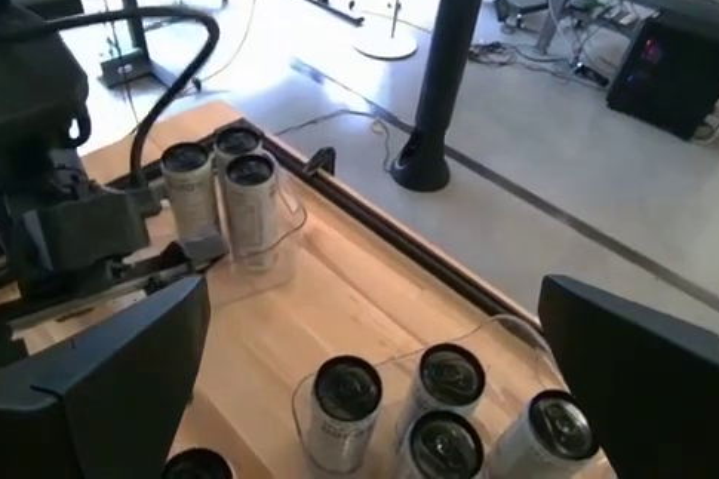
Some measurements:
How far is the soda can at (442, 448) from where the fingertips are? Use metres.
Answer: 0.288 m
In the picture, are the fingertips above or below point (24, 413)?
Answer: above
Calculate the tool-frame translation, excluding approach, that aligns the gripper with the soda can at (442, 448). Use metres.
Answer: 0.067 m to the right / 0.225 m down
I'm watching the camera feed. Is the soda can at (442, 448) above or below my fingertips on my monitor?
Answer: below
